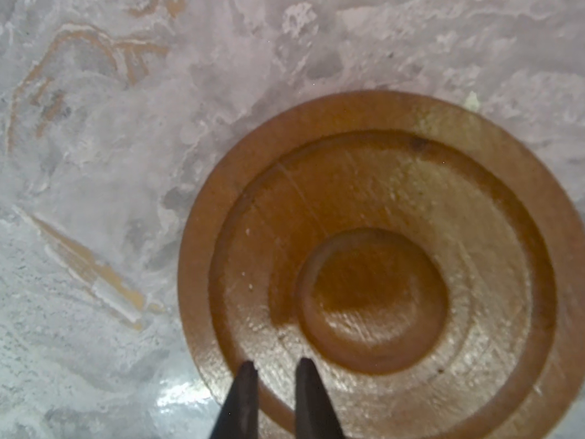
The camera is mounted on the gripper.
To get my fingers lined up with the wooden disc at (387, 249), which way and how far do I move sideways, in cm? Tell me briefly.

Probably 3.3 centimetres right.

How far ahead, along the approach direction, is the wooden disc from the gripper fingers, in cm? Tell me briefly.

Roughly 2.2 centimetres.

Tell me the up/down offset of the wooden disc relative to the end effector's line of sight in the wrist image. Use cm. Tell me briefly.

You need 2.2 centimetres up.

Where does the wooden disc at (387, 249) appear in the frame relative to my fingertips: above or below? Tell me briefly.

In the frame, the wooden disc at (387, 249) is above the fingertips.

